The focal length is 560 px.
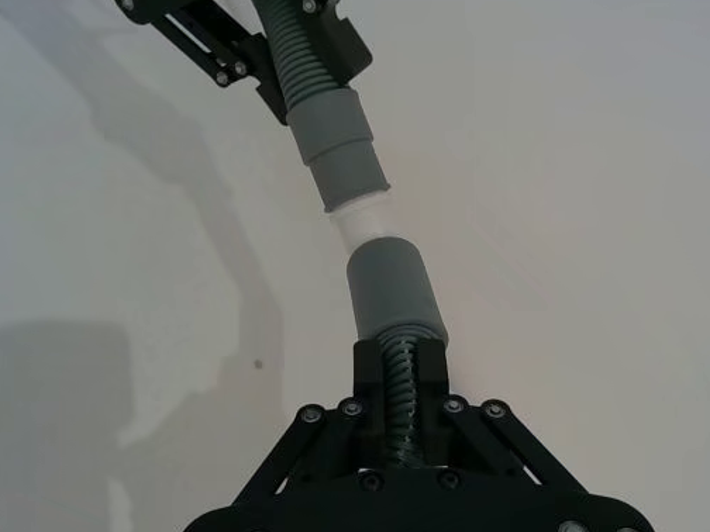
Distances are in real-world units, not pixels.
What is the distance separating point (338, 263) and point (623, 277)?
206mm

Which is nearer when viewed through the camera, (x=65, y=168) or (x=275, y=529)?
(x=275, y=529)

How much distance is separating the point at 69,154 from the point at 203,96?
8.4 cm

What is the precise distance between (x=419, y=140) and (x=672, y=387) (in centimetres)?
25.5

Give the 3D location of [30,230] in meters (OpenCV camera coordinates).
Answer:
(-0.178, -0.019, 0.309)

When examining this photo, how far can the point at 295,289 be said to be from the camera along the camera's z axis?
1.100 ft

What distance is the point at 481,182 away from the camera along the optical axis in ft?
1.35

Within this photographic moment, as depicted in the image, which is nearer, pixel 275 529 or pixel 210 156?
pixel 275 529

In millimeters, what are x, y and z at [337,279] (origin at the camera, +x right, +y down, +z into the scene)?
(-11, 9, 345)

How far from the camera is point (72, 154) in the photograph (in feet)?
1.04

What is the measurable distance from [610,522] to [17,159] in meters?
0.33

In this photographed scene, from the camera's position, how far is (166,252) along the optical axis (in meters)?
0.32

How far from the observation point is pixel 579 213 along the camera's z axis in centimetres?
39.7

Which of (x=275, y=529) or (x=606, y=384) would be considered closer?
(x=275, y=529)

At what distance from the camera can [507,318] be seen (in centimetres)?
40.0

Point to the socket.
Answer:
(396, 290)

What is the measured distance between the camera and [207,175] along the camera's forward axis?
335mm

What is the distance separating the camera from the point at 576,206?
397mm
